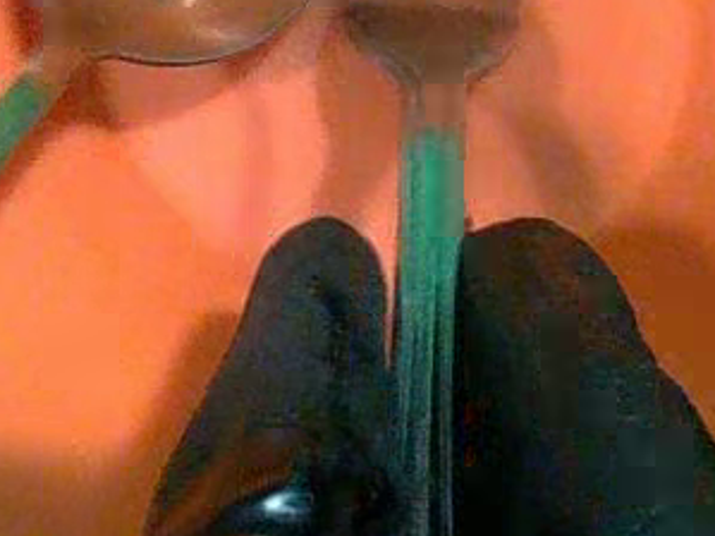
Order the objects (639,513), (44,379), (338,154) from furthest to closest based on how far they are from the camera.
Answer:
(338,154) → (44,379) → (639,513)

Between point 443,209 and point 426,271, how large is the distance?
0.41 inches

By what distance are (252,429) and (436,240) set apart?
3.6 centimetres

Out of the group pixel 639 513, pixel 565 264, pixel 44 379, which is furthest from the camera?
pixel 44 379

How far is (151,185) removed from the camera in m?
0.133

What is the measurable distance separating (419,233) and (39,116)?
54mm

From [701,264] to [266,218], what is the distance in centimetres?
6.0

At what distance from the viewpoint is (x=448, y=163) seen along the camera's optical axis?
10.8 centimetres

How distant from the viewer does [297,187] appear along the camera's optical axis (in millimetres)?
135

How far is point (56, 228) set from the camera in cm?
12.0

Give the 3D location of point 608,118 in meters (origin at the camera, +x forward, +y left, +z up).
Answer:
(0.143, -0.037, 0.022)

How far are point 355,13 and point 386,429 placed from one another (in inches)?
2.77

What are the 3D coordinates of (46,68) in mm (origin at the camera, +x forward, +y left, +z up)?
(121, 40, 25)

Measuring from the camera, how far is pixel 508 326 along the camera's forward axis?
7.6cm

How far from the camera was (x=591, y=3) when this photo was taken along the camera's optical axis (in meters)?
0.144

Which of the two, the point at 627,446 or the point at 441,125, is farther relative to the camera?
the point at 441,125

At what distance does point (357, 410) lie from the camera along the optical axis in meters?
0.069

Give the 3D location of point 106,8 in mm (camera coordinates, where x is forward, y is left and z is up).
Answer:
(120, 32, 33)

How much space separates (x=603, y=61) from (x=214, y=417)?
0.096m

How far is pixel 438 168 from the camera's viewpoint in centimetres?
10.7

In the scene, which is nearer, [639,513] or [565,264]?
[639,513]

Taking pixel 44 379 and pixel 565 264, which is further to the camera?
pixel 44 379

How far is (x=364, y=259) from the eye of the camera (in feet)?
0.298
